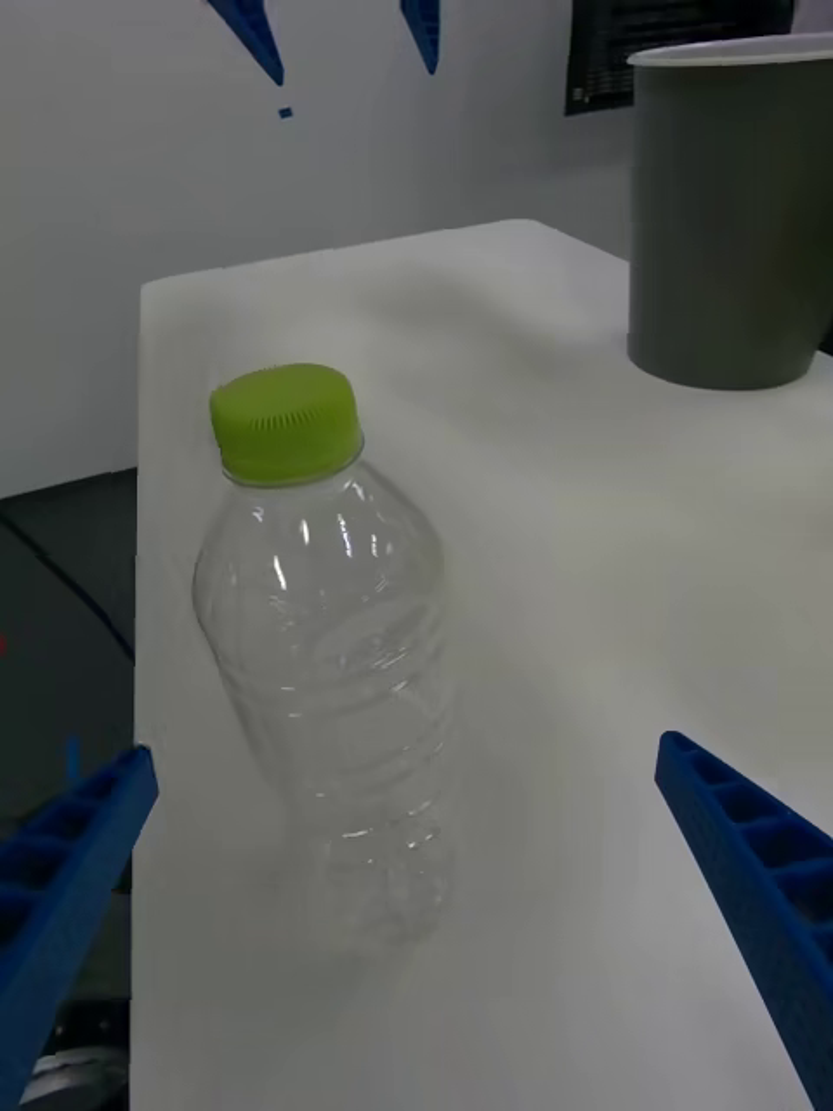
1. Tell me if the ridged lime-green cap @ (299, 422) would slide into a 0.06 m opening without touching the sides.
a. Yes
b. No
a
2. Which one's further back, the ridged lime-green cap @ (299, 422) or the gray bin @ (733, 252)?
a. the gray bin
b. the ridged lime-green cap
a
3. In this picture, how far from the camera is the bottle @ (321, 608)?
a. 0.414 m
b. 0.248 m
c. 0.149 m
c
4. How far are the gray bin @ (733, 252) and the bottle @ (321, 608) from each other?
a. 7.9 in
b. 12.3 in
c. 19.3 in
c
